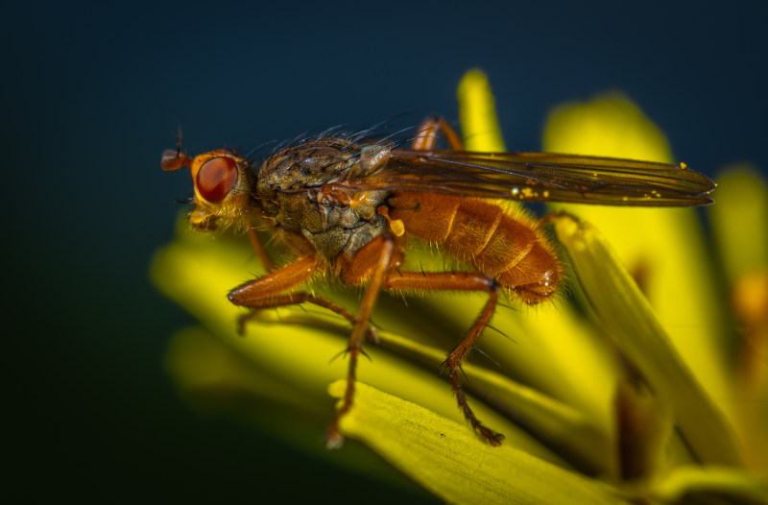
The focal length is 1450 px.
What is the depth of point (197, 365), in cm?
3.2
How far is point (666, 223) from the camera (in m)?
0.034
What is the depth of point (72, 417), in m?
0.031
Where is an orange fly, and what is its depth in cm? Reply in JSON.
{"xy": [415, 203], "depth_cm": 2.9}
